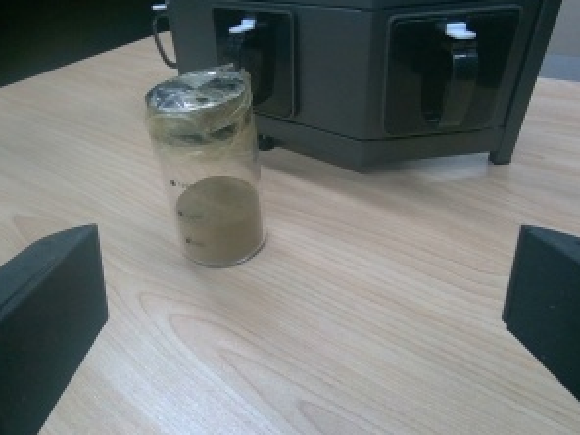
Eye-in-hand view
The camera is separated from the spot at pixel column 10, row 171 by 37.5 centimeters.
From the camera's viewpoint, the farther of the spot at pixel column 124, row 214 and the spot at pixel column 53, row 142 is the spot at pixel column 53, row 142.
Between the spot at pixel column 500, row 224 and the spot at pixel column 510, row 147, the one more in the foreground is the spot at pixel column 500, row 224.
